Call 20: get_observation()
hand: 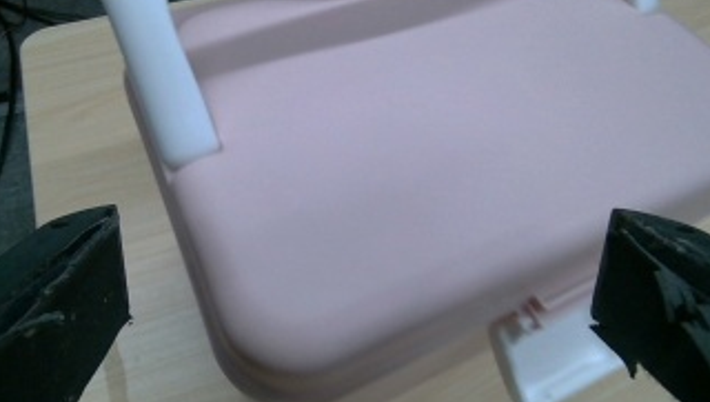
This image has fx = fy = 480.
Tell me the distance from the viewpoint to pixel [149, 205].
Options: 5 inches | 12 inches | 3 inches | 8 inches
12 inches
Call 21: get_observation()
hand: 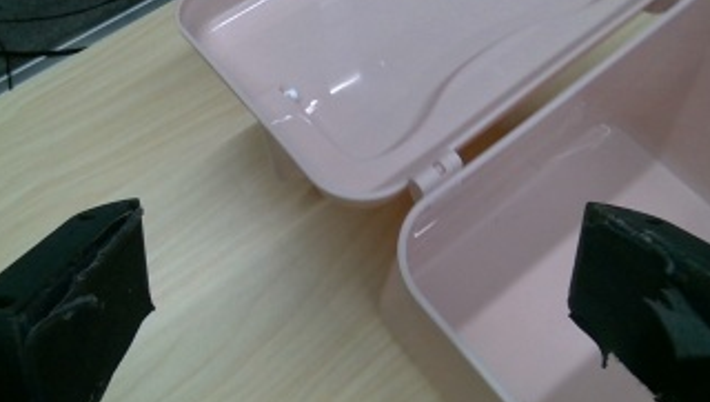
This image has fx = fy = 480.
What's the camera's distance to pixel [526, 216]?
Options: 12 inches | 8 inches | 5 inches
12 inches
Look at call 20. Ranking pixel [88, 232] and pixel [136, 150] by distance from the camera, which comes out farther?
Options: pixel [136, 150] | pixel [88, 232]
pixel [136, 150]
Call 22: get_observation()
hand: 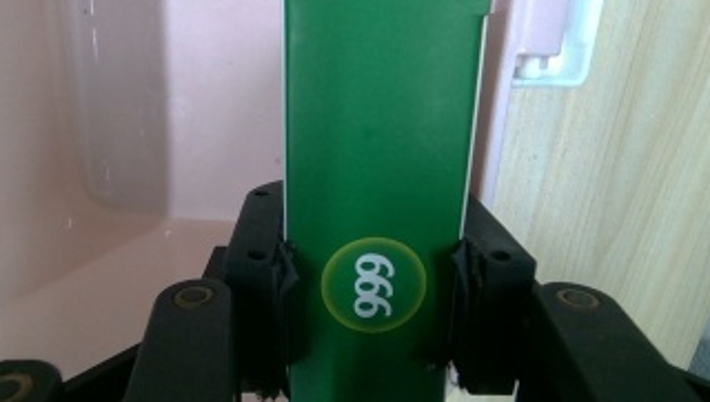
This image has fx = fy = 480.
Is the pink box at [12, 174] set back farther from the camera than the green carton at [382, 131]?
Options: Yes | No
Yes
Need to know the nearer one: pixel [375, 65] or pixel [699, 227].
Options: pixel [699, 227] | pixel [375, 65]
pixel [375, 65]
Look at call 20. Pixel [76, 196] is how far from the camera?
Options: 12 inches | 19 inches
12 inches
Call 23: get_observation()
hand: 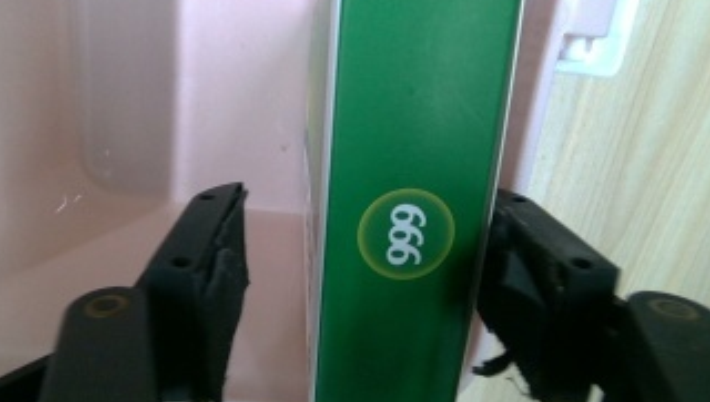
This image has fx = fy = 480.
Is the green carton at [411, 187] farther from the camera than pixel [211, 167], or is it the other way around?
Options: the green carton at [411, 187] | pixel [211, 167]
pixel [211, 167]
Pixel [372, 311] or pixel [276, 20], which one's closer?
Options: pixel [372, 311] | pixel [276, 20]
pixel [372, 311]
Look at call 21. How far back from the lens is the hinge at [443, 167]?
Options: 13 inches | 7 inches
7 inches
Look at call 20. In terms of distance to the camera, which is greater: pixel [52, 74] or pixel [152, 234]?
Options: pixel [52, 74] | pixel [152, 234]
pixel [52, 74]
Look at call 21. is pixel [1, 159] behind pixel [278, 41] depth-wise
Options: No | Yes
Yes
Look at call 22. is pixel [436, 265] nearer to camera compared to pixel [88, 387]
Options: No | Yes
No
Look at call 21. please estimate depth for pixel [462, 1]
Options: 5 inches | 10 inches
10 inches
